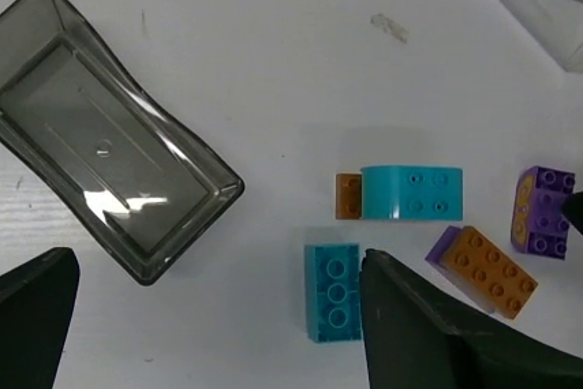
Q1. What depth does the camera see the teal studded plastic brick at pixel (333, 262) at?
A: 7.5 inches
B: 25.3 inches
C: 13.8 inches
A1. C

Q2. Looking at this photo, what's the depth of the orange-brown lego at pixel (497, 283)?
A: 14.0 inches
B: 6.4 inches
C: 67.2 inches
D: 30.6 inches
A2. A

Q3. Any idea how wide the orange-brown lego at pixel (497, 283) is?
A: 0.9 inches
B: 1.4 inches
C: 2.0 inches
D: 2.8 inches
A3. B

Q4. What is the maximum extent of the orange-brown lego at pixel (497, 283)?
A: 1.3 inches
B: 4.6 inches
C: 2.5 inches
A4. C

